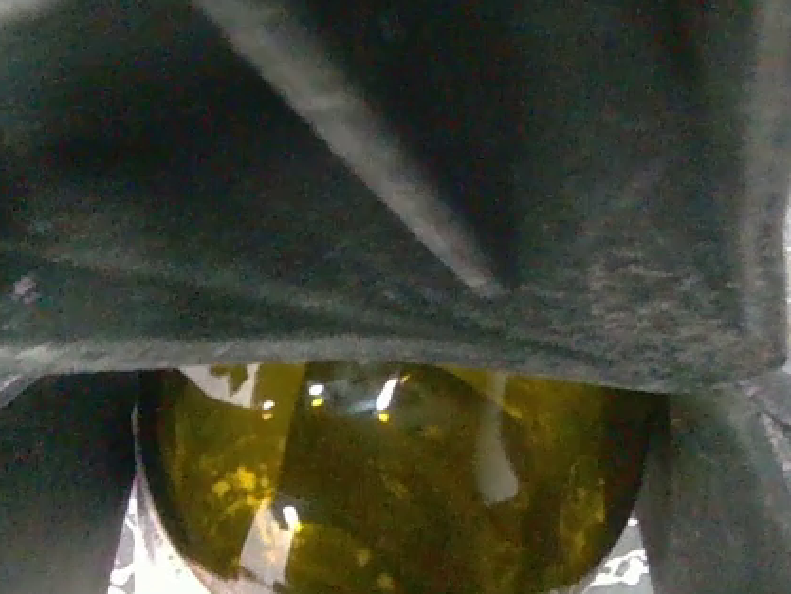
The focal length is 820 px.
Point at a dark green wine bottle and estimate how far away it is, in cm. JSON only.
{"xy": [393, 500], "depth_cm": 9.4}
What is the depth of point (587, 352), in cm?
7.3
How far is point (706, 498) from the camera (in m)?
0.100
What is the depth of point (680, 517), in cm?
11.0
